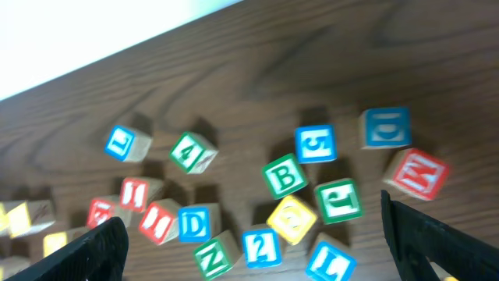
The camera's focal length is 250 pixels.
If the arm carries something sideways from the wooden cube @ 158,226 to the blue-faced cube @ 385,122, which direction does it move across the picture, left or right?
right
In OpenGL-style texture coordinates with v = 0 at the bottom of the image, which has the smaller v, the yellow cube @ 291,219 or the blue block @ 314,136?
the yellow cube
If the yellow cube @ 291,219 were nudged slightly leftward in the image, would it get farther sideways from the wooden cube @ 158,226?
no
Which side of the image centre is crowded by the blue-faced cube @ 385,122, right or left?
right
If the photo is rotated 90 degrees clockwise, which ends up farther left: the yellow cube @ 291,219 or the blue-faced cube @ 385,122?
the yellow cube
